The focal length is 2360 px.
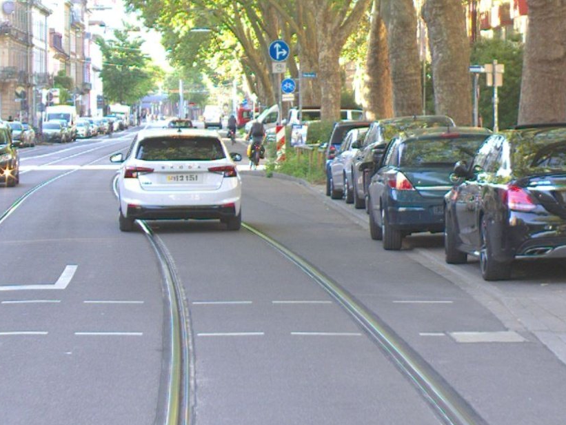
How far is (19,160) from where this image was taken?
2214 inches

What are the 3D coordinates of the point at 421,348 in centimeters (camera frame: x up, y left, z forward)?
(-91, -94, 1605)

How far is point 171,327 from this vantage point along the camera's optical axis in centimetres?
1766

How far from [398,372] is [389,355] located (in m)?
0.83

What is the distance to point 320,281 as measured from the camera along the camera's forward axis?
22.6m

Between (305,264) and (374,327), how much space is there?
757 centimetres

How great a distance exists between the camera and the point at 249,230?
32.3 m

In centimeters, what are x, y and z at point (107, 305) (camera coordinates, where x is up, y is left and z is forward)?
(-77, 147, 1975)

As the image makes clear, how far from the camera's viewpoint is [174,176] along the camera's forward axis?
105 feet

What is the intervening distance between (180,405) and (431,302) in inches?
289

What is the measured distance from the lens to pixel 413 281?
74.1 feet

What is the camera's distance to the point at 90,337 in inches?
661

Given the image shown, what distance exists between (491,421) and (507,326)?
5742 millimetres

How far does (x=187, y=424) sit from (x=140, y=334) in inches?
190

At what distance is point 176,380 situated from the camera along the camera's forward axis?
14.1 metres

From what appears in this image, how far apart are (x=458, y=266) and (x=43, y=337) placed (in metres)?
9.19

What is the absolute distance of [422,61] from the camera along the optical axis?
61221 mm

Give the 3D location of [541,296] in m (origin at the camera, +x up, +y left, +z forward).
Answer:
(-0.72, -2.23, 20.45)
